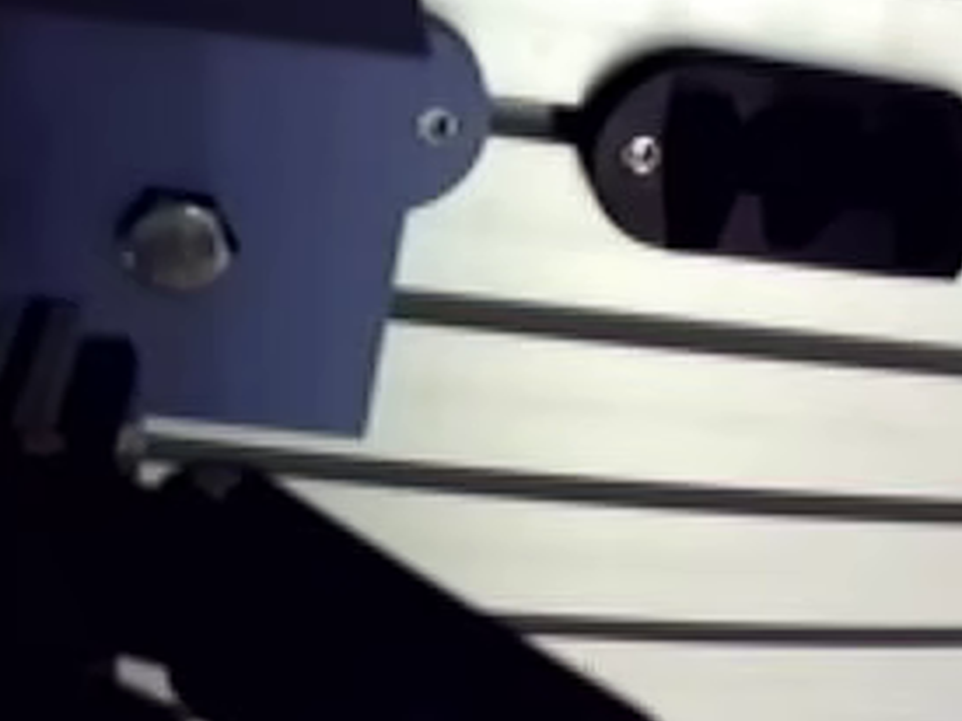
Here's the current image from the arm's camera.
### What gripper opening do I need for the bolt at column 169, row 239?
About 0.7 inches, judging by the image.

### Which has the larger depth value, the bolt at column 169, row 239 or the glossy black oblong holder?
My answer is the glossy black oblong holder.

